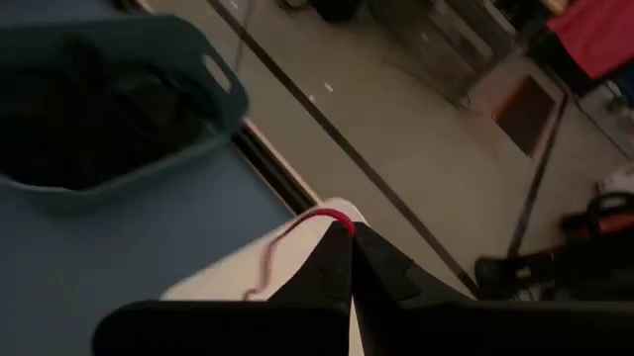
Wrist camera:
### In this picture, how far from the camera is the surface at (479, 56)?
Around 2366 mm.

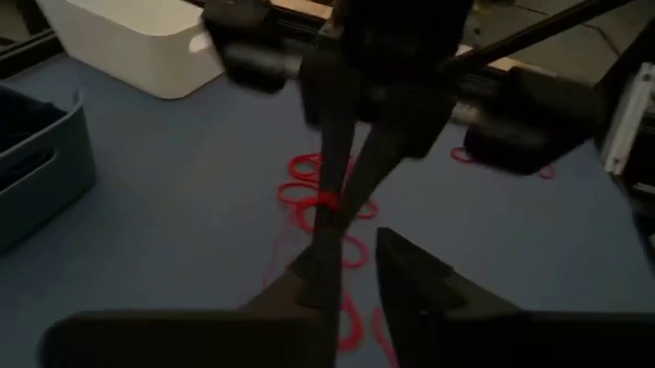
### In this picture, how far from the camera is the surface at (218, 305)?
Around 241 mm.

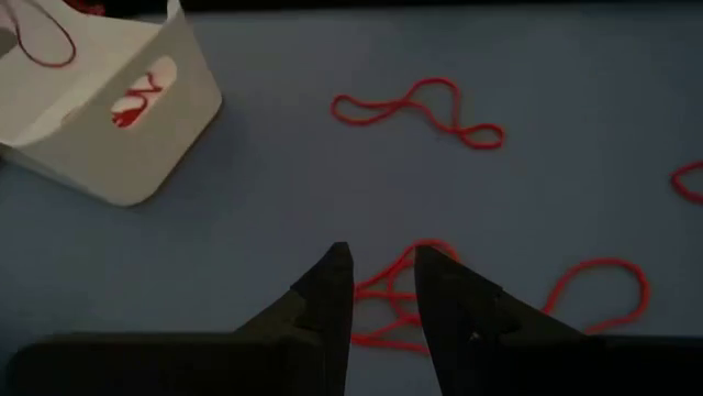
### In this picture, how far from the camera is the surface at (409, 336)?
Around 179 mm.

